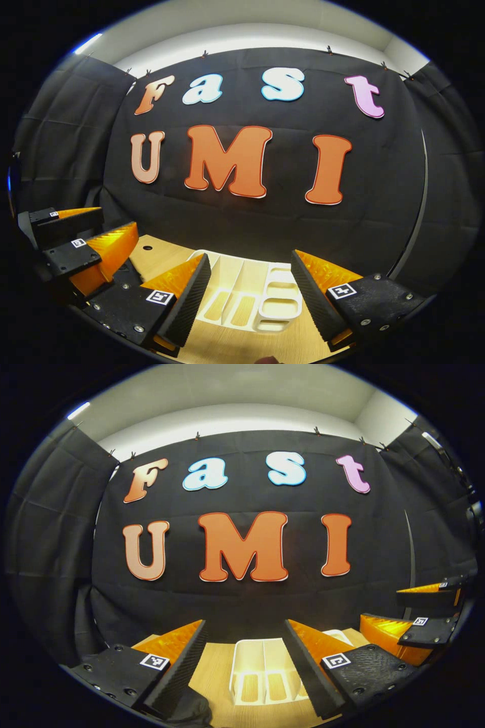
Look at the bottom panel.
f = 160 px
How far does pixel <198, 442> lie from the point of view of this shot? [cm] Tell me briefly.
About 74.8 centimeters.
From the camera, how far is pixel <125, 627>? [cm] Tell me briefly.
Around 71.7 centimeters.
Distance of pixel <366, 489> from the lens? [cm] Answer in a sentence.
The depth is 63.3 centimeters.
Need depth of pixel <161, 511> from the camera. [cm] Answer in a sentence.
The depth is 73.1 centimeters.
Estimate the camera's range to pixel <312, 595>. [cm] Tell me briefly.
Close to 66.3 centimeters.
